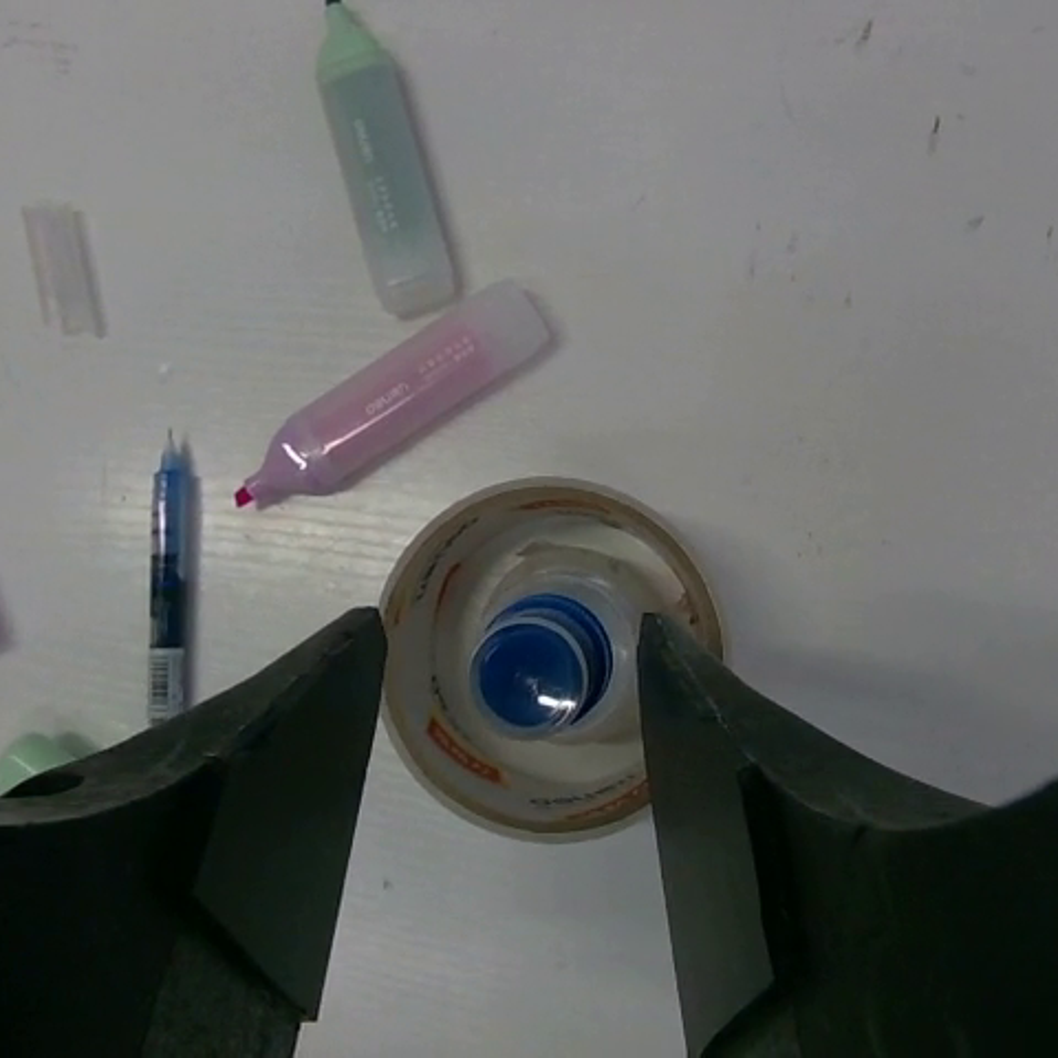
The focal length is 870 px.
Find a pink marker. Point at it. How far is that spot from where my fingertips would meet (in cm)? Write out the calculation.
Where the fingertips would meet: at (505, 634), depth ≈ 14.9 cm
Pink marker: at (400, 397), depth ≈ 24.7 cm
Ahead = object depth − fingertip depth = 24.7 − 14.9 = 9.8 cm
Right of the fingertips ≈ -3.4 cm
Down from the fingertips ≈ -5.5 cm
Distance = √(ahead² + right² + down²) = √(9.8² + (-3.4)² + (-5.5)²) = 11.7 cm
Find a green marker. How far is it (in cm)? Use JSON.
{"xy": [382, 179], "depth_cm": 25.7}
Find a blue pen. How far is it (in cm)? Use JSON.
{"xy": [164, 574], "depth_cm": 25.5}
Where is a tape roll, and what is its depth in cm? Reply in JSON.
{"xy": [527, 810], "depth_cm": 21.1}
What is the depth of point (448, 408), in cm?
25.1
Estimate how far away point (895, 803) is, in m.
0.07
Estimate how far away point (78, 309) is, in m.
0.27
